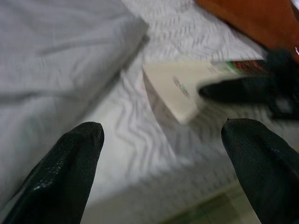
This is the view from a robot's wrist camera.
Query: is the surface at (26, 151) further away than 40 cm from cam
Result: No
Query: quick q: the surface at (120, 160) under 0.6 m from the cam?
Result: Yes
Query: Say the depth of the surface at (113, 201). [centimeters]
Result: It's roughly 24.3 cm from the lens.
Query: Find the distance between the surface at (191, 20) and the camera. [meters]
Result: Maybe 0.534 m.
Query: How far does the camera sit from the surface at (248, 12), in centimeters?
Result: Around 41.2 cm.
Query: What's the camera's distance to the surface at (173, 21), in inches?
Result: Depth: 21.1 in.
